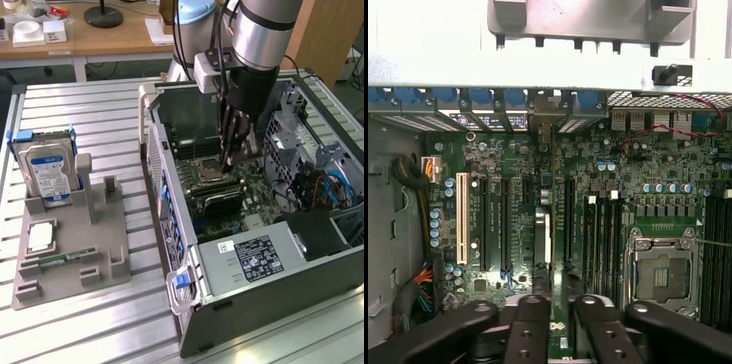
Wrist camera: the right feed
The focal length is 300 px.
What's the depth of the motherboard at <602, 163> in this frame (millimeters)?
289 mm from the camera.
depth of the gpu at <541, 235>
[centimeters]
It's about 22.6 cm away.
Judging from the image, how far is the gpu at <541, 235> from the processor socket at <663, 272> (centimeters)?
~15.2 cm
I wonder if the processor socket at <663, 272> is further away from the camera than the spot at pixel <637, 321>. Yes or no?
Yes.
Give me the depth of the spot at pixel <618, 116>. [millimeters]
Its depth is about 277 mm.
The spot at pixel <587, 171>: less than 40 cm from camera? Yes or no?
Yes.
